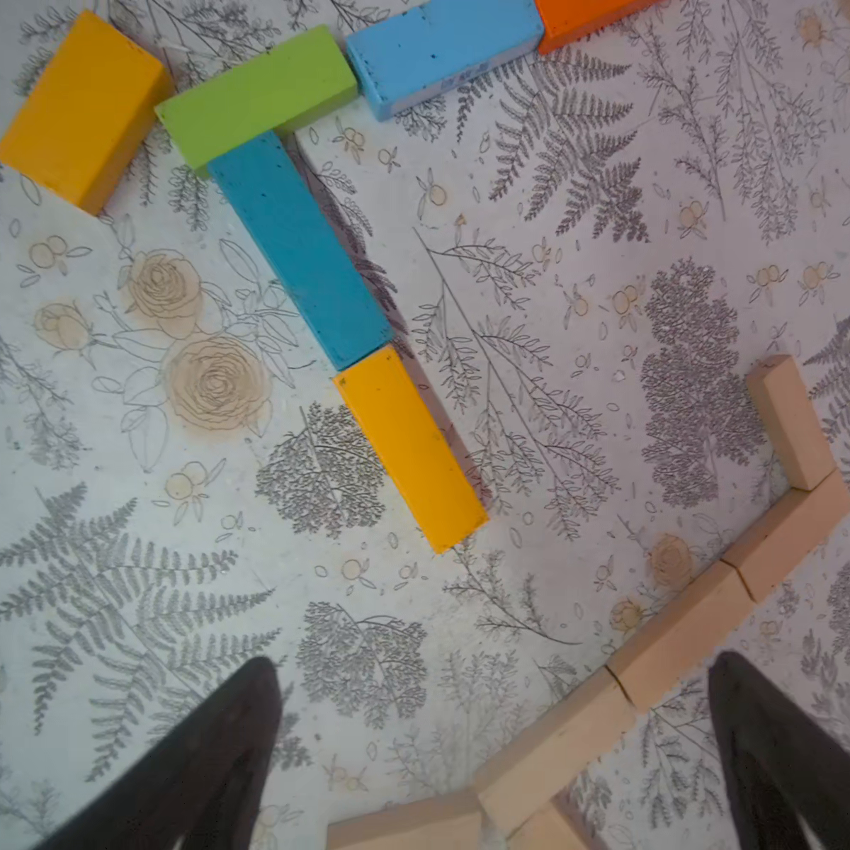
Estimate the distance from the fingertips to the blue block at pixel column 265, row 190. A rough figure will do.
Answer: 19 centimetres
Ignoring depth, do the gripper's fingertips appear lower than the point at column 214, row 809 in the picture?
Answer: No
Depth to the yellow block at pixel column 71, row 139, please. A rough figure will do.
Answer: 17 centimetres
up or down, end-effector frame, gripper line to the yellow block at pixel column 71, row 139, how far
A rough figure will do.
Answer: 9 centimetres up
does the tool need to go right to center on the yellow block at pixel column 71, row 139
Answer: No
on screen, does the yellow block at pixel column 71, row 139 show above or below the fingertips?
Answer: Above
